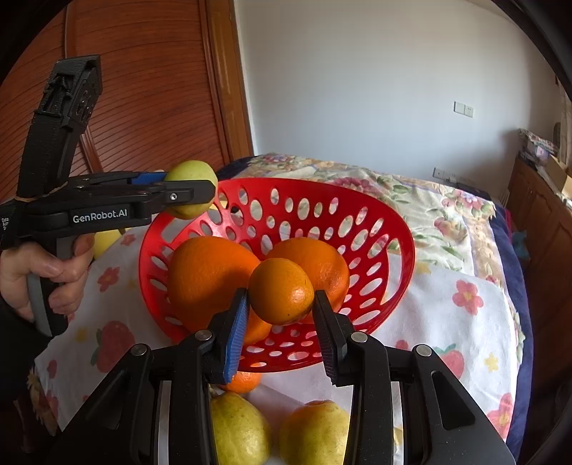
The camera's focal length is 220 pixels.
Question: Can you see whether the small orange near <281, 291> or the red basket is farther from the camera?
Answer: The red basket.

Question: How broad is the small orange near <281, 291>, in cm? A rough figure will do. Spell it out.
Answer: Three centimetres.

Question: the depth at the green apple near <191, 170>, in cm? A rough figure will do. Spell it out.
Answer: Seventeen centimetres.

